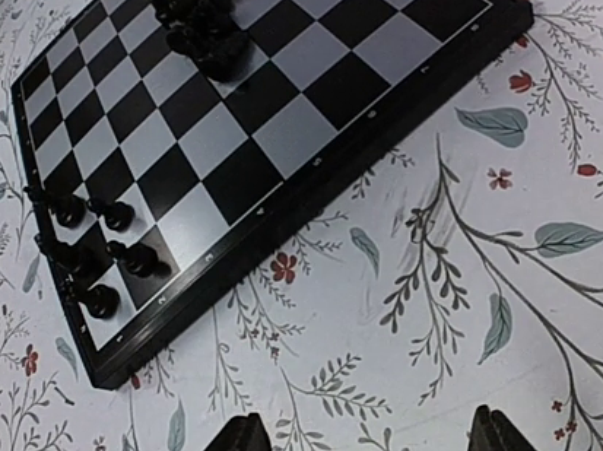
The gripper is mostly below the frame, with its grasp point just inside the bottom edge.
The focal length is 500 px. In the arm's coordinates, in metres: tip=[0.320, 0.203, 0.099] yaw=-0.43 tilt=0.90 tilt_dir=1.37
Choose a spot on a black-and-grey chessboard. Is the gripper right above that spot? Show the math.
Black-and-grey chessboard: at (367, 24)
Going straight down, the gripper lands at: (435, 415)
Error right in the picture ≈ -0.017 m
Error up in the picture ≈ 0.179 m
Picture right, in the arm's axes = (cos(yaw), sin(yaw)) = (cos(-0.43), sin(-0.43)) = (0.909, -0.417)
Picture up, in the arm's axes = (-sin(yaw), cos(yaw)) = (0.417, 0.909)
Move = error right * picture right + error up * picture up = -0.017 * (0.909, -0.417) + 0.179 * (0.417, 0.909) = (0.059, 0.170) m
Goal = tip + move = (0.320, 0.203) + (0.059, 0.170) = (0.379, 0.373) m
Length of the move = sqrt(0.059^2 + 0.170^2) = 0.180 m
Lined up (within 0.02 m)? 0.180 >= 0.02, so no
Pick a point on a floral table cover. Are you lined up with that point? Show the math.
Floral table cover: at (581, 257)
Going straight down, the gripper lands at: (435, 415)
Error right in the picture ≈ 0.063 m
Error up in the picture ≈ 0.055 m
Picture right, in the arm's axes = (cos(yaw), sin(yaw)) = (cos(-0.43), sin(-0.43)) = (0.909, -0.417)
Picture up, in the arm's axes = (-sin(yaw), cos(yaw)) = (0.417, 0.909)
Move = error right * picture right + error up * picture up = 0.063 * (0.909, -0.417) + 0.055 * (0.417, 0.909) = (0.080, 0.024) m
Goal = tip + move = (0.320, 0.203) + (0.080, 0.024) = (0.400, 0.227) m
Length of the move = sqrt(0.080^2 + 0.024^2) = 0.084 m
Lined up (within 0.02 m)? 0.084 >= 0.02, so no
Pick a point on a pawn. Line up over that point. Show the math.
Pawn: at (140, 259)
Going straight down, the gripper lands at: (435, 415)
Error right in the picture ≈ -0.132 m
Error up in the picture ≈ 0.069 m
Picture right, in the arm's axes = (cos(yaw), sin(yaw)) = (cos(-0.43), sin(-0.43)) = (0.909, -0.417)
Picture up, in the arm's axes = (-sin(yaw), cos(yaw)) = (0.417, 0.909)
Move = error right * picture right + error up * picture up = -0.132 * (0.909, -0.417) + 0.069 * (0.417, 0.909) = (-0.091, 0.118) m
Goal = tip + move = (0.320, 0.203) + (-0.091, 0.118) = (0.229, 0.321) m
Length of the move = sqrt((-0.091)^2 + 0.118^2) = 0.149 m
Lined up before moving (within 0.02 m)? 0.149 >= 0.02, so no
